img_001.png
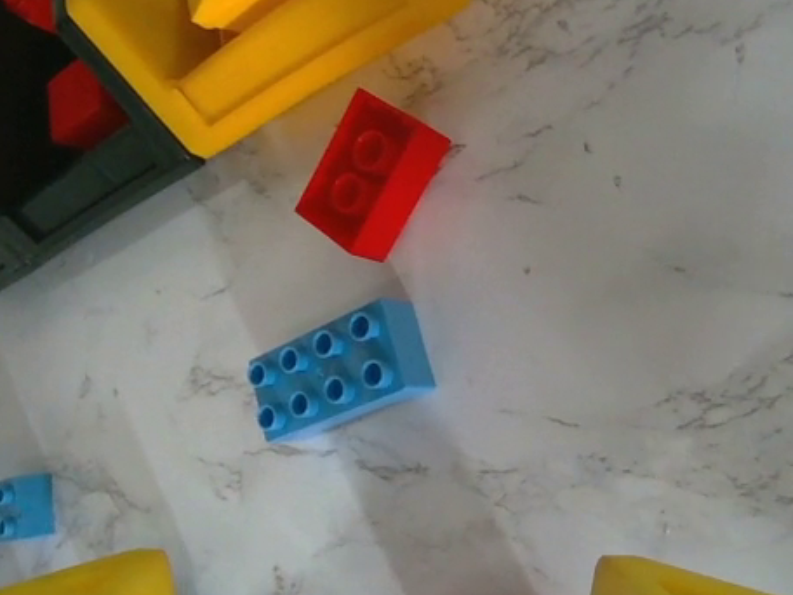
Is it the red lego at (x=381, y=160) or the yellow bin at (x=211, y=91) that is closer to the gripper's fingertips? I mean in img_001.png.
the red lego
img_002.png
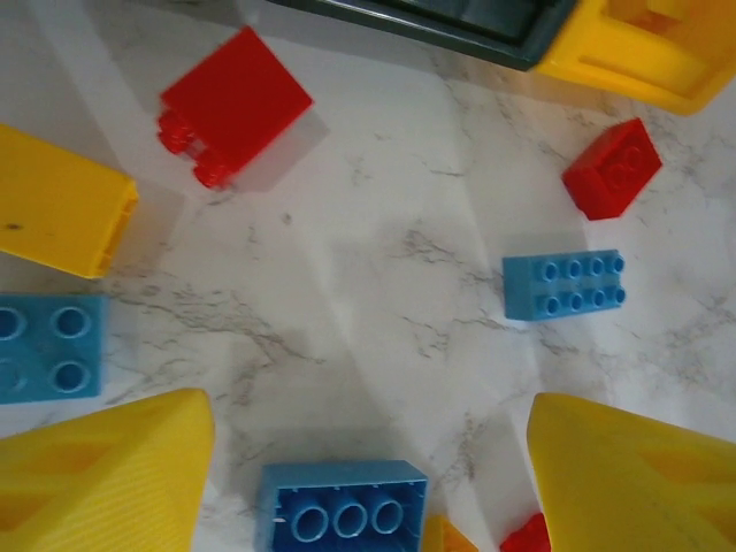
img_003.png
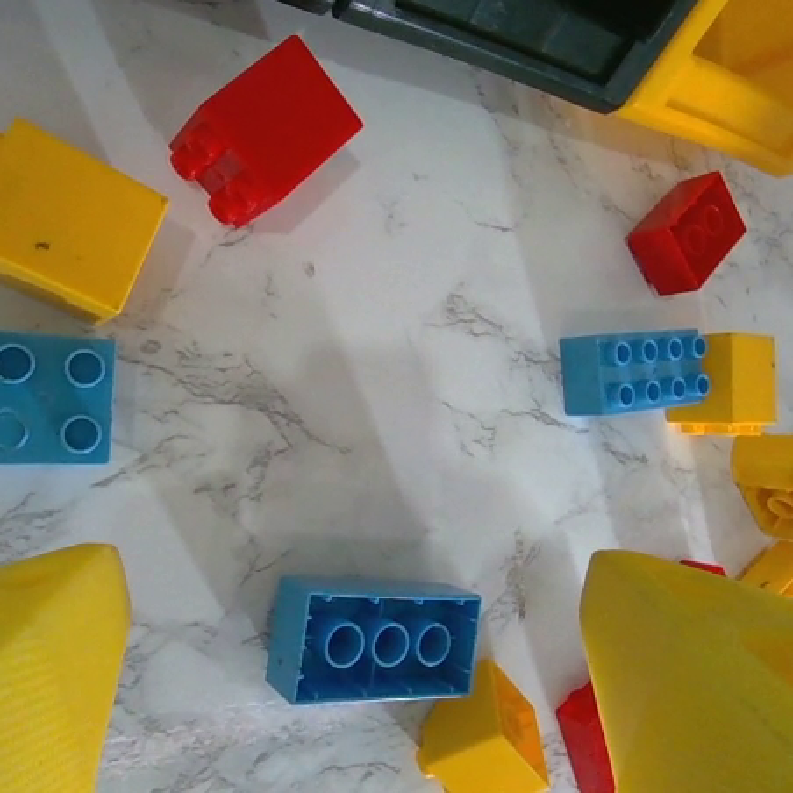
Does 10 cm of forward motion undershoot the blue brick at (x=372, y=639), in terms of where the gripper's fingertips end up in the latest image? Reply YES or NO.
NO
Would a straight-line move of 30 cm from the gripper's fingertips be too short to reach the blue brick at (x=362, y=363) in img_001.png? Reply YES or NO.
NO
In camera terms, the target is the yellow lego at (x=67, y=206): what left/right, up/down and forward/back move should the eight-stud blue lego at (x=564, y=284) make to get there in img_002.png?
17.9 cm to the left, 2.4 cm up, 9.4 cm back
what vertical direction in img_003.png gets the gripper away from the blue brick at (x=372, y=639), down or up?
up
